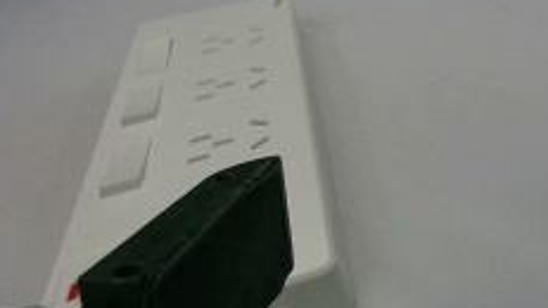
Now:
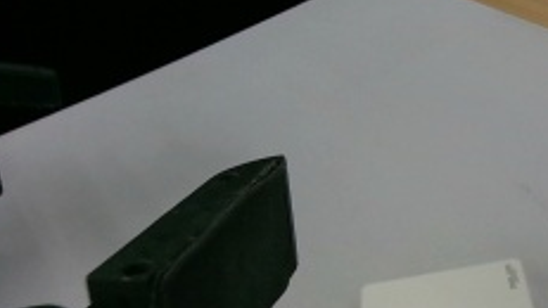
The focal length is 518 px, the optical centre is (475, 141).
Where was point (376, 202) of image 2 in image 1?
[184, 0]
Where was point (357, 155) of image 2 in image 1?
out of view
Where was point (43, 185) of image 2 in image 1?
out of view
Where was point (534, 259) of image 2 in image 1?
[322, 10]
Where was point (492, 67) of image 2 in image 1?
out of view
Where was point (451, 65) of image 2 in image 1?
out of view
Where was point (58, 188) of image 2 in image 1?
out of view
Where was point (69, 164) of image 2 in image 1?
out of view
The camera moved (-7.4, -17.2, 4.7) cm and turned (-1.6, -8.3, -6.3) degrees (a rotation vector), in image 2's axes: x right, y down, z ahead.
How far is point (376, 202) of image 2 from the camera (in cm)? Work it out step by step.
In image 1: (184, 0)
Lens distortion: small
Without the rotation = (184, 0) rotated by (1.6, 8.3, 6.3) degrees = (290, -32)
Disparity in y = -32 - 202 = -234 px
Pixels from centre = -32 - 141 = -173 px
Depth = (focal length · move down - pixels from centre · move ahead) / disparity = (518 · (-17.2) - (-173) · 4.7) / (-234) = (-8909.6 - (-813.1)) / (-234) = -8096.5 / (-234) = 34.6 cm
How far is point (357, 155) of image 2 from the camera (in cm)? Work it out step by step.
In image 1: out of view, so can't triangulate
Estimated depth ≈ 38.0 cm
